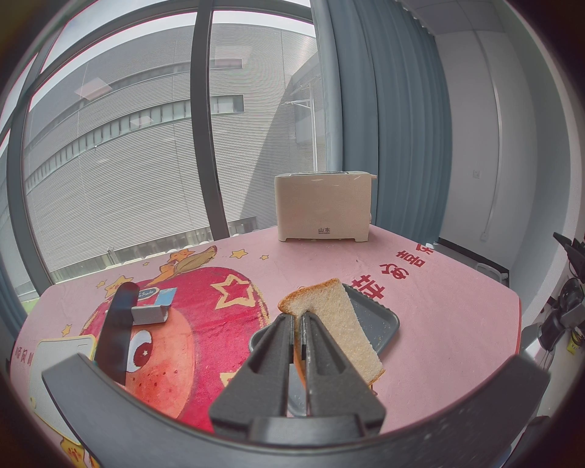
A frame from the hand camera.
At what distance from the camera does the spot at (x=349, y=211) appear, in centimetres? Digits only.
35

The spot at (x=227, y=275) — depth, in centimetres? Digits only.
28

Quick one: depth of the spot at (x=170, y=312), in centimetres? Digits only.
20

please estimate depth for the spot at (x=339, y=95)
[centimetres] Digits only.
55

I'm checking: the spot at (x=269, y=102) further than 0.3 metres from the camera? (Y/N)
Y

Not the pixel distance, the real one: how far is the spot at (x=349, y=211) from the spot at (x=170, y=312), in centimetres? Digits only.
39

